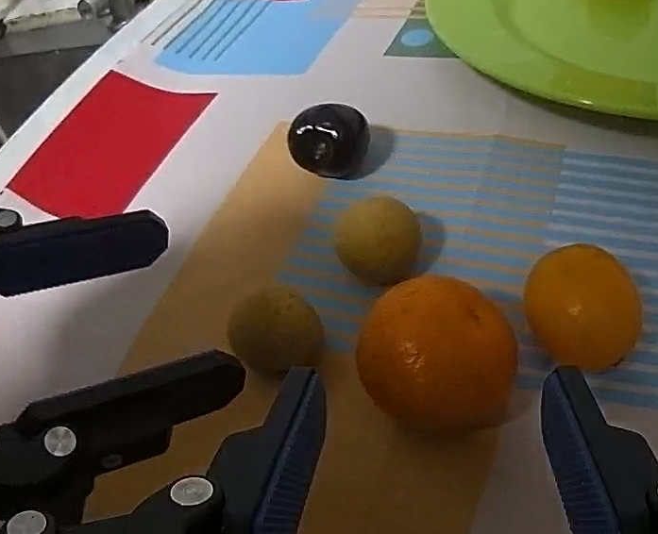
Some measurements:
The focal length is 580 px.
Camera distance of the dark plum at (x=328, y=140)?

~210 mm.

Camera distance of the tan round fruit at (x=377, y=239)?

~175 mm.

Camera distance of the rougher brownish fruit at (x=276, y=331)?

~164 mm.

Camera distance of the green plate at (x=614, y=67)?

~219 mm.

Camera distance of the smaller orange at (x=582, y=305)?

~135 mm.

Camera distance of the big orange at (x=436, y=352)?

~131 mm.

